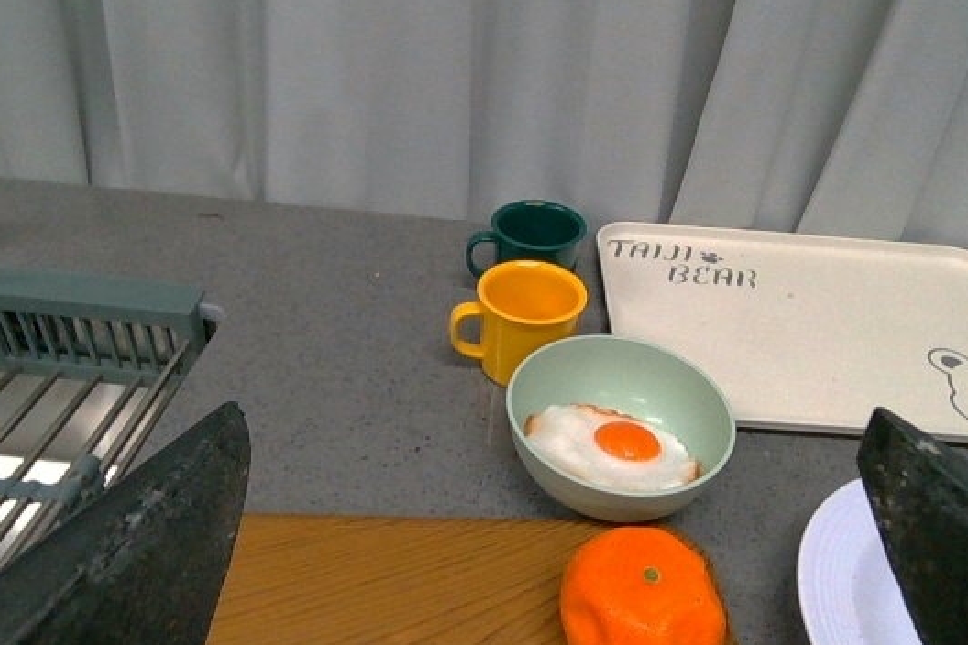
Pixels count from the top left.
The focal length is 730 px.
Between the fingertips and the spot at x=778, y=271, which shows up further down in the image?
In the image, the fingertips appear further down.
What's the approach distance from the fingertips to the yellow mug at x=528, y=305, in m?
It's 0.376 m.
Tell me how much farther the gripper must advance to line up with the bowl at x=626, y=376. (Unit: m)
Close to 0.310 m.
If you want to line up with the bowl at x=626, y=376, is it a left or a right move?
Should be right.
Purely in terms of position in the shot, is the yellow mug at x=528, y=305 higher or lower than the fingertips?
The yellow mug at x=528, y=305 is higher in the shot.
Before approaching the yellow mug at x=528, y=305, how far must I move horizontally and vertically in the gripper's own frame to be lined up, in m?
The gripper should go 0.025 m right and 0.203 m down.
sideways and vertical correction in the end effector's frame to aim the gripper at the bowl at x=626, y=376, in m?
To center the bowl at x=626, y=376 on the tool axis, the gripper moves 0.085 m right and 0.219 m down.
